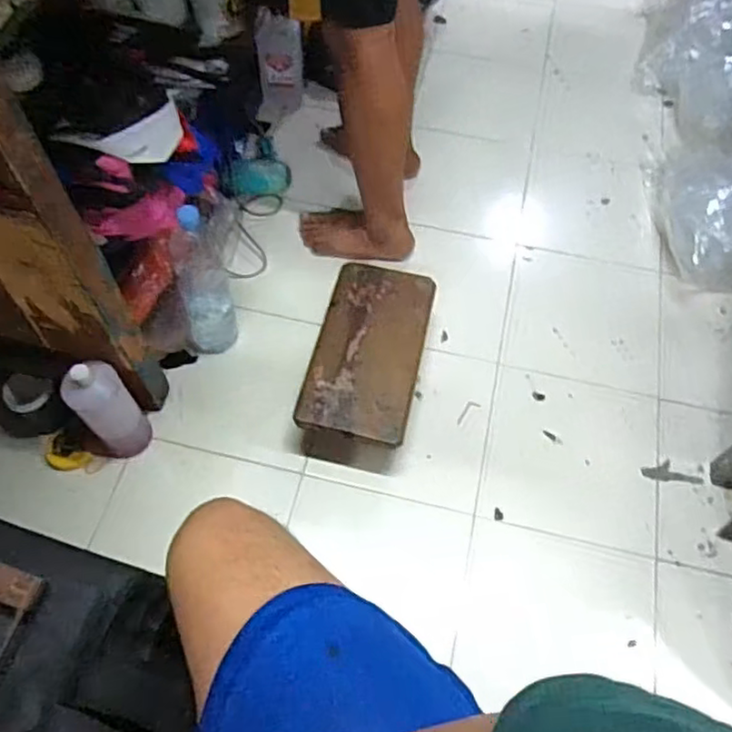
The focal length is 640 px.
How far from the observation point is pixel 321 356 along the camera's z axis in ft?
3.609

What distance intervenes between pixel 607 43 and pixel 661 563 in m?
1.505

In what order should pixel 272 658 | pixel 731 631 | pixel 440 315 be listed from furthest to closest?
1. pixel 440 315
2. pixel 731 631
3. pixel 272 658

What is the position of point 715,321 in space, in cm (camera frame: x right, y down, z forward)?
(72.3, -9.3, 132.0)

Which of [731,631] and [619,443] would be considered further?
[619,443]

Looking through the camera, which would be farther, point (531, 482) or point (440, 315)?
point (440, 315)

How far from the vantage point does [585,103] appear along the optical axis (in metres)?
1.699

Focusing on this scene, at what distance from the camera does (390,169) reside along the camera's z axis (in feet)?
3.894

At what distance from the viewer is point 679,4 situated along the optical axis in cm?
180.6

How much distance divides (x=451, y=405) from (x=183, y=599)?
0.731m

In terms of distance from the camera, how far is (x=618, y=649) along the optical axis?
0.986 m

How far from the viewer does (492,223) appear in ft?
5.166

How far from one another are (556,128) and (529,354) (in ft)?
2.380

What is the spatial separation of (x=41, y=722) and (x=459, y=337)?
3.133 feet

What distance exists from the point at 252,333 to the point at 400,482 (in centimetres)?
42.3

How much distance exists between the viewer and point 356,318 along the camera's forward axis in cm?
113.3

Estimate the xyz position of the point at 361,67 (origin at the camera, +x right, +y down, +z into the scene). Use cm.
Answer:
(-0.8, -49.4, 105.4)

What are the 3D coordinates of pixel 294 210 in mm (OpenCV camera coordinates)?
(-158, -344, 1408)

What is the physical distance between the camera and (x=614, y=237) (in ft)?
4.854

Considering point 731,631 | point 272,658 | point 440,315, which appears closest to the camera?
point 272,658

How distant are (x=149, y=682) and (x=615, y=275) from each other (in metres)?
1.180

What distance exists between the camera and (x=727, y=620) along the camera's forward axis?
101.1 cm
